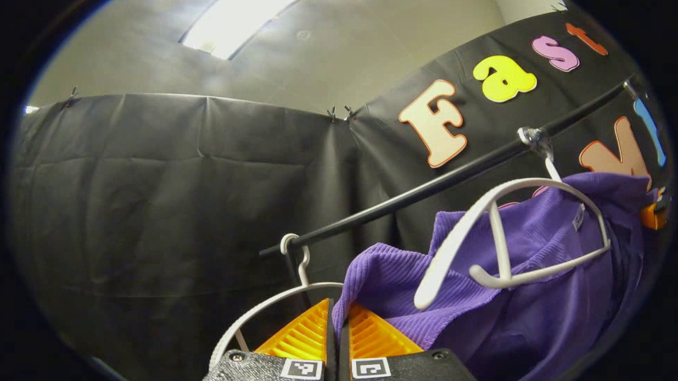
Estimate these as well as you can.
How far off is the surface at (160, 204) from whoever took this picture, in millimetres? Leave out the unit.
389
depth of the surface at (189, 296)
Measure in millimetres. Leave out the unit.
340
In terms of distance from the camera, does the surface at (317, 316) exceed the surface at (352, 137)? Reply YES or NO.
NO
